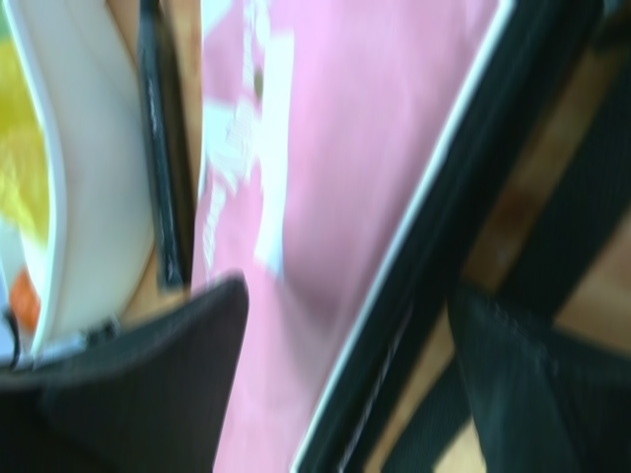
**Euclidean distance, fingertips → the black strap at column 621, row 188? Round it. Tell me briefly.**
The black strap at column 621, row 188 lies roughly 4 in from the fingertips.

